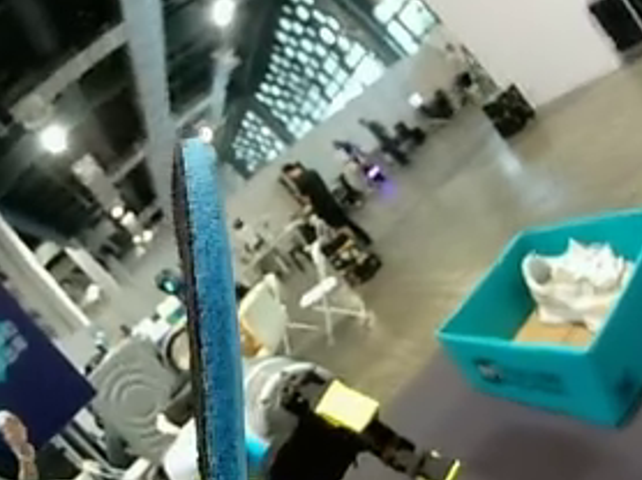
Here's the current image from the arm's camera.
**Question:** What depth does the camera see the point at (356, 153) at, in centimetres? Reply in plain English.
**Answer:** The point at (356, 153) has a depth from the camera of 718.3 centimetres.

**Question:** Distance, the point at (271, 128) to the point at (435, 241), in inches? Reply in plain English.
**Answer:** The estimated distance from the point at (435, 241) to the point at (271, 128) is 166.2 inches.

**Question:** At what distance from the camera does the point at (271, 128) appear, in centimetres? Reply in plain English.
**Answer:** The point at (271, 128) has a depth from the camera of 781.6 centimetres.

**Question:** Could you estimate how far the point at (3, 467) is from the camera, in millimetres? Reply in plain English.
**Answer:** The distance from the camera to the point at (3, 467) is 1419 millimetres.

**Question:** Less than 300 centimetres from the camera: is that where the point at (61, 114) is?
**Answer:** nope

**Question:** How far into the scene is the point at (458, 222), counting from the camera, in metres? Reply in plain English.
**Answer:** Measured from the camera, the point at (458, 222) is 4.424 metres away.

